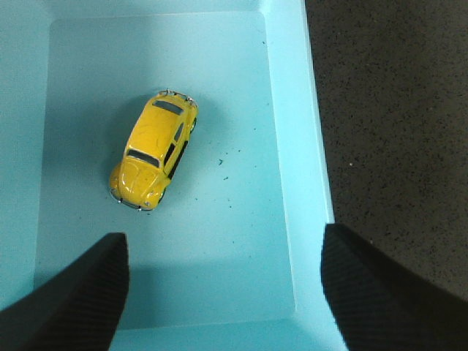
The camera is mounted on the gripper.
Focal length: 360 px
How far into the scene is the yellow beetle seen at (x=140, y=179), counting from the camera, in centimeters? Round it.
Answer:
Approx. 30 centimeters
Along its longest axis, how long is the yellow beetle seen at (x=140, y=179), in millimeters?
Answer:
Approx. 113 millimeters
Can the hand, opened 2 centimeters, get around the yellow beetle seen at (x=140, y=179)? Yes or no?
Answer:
No
